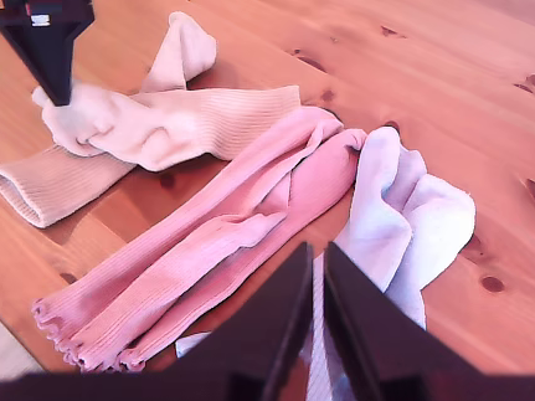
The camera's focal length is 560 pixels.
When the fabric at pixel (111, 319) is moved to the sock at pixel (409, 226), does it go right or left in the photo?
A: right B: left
A: right
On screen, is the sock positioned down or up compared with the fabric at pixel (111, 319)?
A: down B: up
B: up
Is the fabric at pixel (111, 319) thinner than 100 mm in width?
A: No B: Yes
B: Yes
